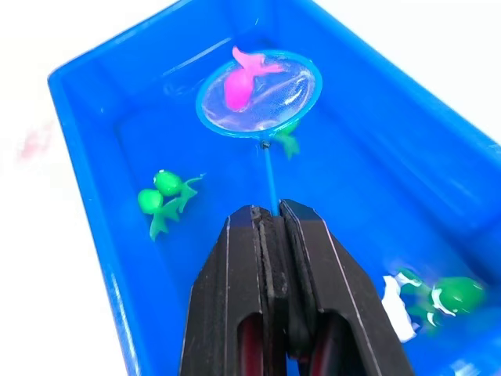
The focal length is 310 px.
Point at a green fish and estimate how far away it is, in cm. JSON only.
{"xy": [169, 184], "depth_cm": 22.4}
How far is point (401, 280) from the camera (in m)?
0.17
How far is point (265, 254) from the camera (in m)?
0.07
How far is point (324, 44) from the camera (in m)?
0.21
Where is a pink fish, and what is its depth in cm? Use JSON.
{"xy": [239, 84], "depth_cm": 18.3}
